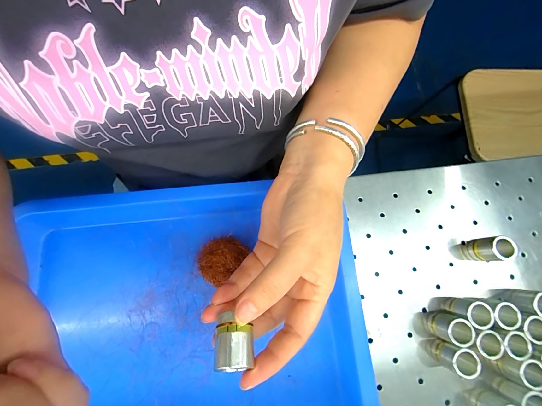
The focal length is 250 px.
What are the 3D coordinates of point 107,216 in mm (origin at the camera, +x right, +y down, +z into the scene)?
(-163, 13, 248)

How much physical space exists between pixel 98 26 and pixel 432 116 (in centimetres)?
126.2

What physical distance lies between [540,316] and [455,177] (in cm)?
14.4

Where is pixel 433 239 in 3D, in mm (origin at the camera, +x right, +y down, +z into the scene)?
(172, 38, 263)

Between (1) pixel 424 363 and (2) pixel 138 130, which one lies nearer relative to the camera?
(2) pixel 138 130

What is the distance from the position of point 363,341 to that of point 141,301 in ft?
0.678

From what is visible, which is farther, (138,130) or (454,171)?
(454,171)

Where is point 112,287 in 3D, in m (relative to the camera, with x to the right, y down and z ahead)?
(-0.153, 0.082, 0.239)

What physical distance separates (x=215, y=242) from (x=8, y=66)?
180 mm

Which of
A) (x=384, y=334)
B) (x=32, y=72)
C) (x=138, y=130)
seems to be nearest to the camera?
(x=32, y=72)

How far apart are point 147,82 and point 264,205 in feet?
0.383

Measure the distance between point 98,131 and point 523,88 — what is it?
946 mm

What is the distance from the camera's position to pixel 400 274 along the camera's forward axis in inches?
10.01

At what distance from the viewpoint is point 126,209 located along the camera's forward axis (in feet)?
0.822

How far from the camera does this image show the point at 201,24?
0.145m

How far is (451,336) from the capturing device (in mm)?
213

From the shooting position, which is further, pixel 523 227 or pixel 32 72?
pixel 523 227

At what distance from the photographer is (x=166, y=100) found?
17.3 cm

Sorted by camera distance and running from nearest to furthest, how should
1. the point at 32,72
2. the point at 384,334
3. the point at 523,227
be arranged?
the point at 32,72 → the point at 384,334 → the point at 523,227

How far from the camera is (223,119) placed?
19.0 centimetres

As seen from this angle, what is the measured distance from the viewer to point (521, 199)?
27.3 centimetres

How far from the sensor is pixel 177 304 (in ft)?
0.791

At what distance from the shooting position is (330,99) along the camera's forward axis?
20.6 centimetres
